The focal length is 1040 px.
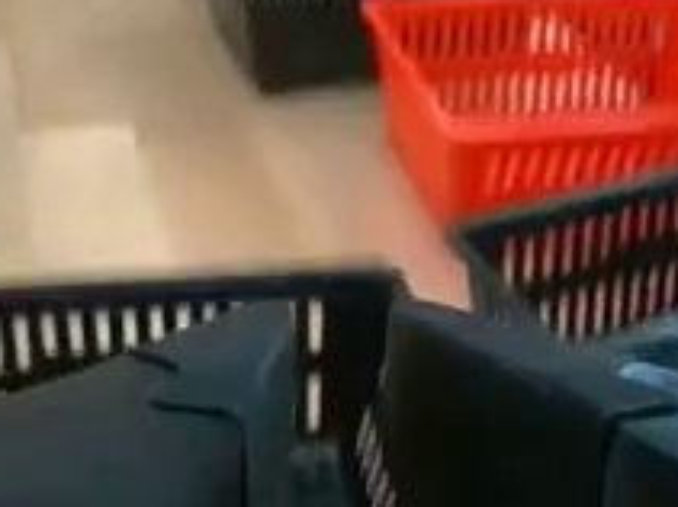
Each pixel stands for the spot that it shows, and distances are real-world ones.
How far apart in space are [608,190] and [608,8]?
0.499 feet

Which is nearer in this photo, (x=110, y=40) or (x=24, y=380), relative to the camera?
(x=24, y=380)

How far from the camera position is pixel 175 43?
20.13 inches

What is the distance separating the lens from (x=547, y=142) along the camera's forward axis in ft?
1.17

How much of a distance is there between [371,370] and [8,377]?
0.10m

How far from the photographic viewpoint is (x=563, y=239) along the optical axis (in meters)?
0.33

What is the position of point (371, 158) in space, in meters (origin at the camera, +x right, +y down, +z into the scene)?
(0.013, -0.040, 0.433)

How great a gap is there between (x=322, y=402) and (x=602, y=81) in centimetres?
23.9

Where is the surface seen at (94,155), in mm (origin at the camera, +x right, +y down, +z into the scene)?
(-101, -40, 419)

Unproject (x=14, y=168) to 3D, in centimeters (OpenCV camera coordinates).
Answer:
(-13.0, -3.4, 40.5)

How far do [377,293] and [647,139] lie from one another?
0.13m

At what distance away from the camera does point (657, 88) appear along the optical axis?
47.2 centimetres

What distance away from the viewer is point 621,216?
338mm

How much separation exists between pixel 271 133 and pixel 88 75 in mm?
99

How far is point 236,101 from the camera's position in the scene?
0.47m

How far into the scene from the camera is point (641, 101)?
476mm

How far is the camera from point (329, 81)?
0.48 metres

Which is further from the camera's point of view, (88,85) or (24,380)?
(88,85)

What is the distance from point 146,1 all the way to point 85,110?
12.5 cm

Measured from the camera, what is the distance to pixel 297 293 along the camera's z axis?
284 mm
